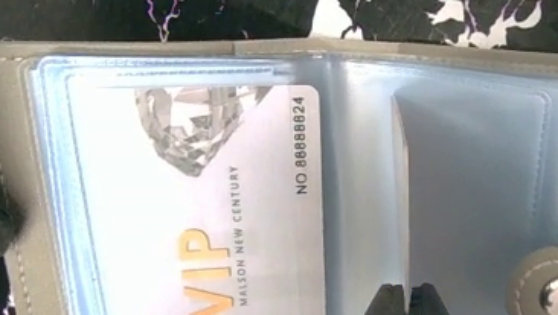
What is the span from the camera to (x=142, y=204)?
17.0 centimetres

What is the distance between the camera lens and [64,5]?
20.7 centimetres

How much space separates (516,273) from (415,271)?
0.094 feet

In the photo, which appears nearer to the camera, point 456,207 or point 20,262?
point 456,207

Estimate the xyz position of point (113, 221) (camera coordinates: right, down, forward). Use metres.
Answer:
(-0.039, 0.016, 0.172)

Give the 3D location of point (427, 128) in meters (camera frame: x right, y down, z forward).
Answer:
(0.036, -0.007, 0.155)

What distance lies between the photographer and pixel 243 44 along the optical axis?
164 millimetres

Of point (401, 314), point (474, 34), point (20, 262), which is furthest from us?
point (20, 262)

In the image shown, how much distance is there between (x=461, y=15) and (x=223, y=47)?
56mm

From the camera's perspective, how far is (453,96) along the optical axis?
0.500 feet

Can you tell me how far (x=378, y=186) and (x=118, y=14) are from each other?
8.9 cm

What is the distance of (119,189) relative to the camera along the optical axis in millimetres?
169

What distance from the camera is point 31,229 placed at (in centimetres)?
17.4

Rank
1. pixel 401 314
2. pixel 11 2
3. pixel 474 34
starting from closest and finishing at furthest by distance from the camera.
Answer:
1. pixel 401 314
2. pixel 474 34
3. pixel 11 2

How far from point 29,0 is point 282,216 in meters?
0.102

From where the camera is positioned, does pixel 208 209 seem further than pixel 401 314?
Yes

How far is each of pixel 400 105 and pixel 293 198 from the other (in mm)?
36

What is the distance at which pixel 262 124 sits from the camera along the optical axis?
164 millimetres

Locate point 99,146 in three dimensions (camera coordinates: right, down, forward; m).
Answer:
(-0.040, -0.002, 0.166)

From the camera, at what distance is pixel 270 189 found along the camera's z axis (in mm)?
169

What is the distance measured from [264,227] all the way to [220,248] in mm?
13

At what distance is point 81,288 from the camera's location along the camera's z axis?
177 millimetres

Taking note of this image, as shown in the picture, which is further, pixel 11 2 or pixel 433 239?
pixel 11 2
